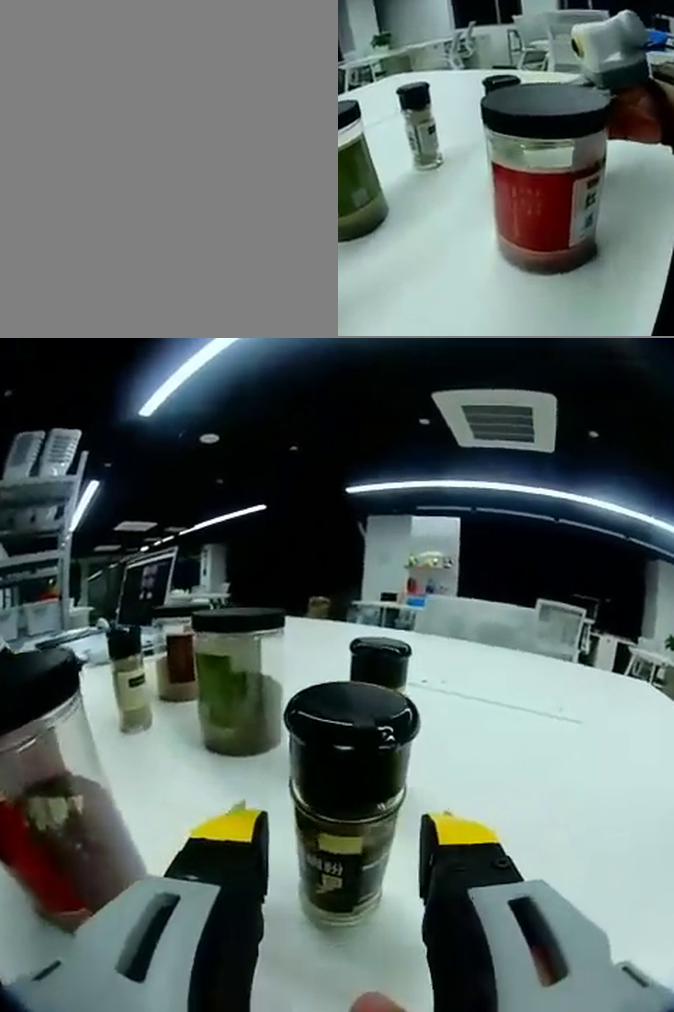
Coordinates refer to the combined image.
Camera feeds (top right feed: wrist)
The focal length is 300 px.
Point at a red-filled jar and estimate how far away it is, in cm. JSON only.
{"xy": [547, 181], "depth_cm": 17.0}
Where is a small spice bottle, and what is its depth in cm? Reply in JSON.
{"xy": [420, 125], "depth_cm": 34.5}
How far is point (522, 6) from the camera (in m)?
3.88
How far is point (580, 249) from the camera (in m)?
0.20
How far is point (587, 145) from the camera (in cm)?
15.8
